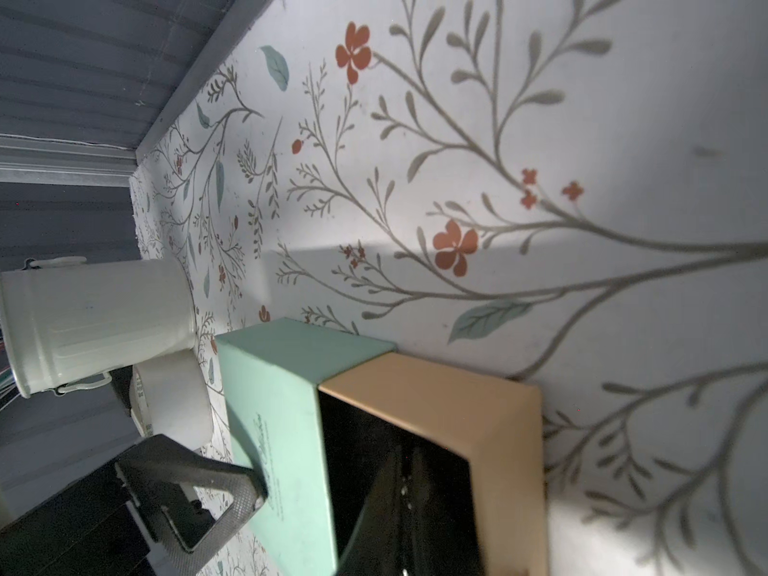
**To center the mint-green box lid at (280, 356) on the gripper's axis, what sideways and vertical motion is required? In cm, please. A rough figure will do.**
Just 5 centimetres to the left and 1 centimetre up.

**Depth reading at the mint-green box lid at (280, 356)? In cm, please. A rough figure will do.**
That's 12 centimetres.

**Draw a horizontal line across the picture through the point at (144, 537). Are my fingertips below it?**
No.

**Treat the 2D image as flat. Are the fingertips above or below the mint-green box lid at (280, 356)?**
In the 2D image, the fingertips are below the mint-green box lid at (280, 356).

